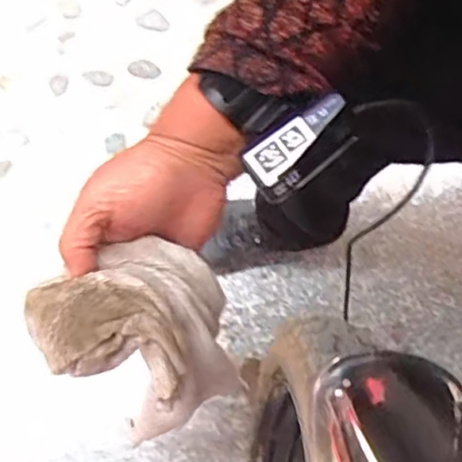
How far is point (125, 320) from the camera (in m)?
0.332
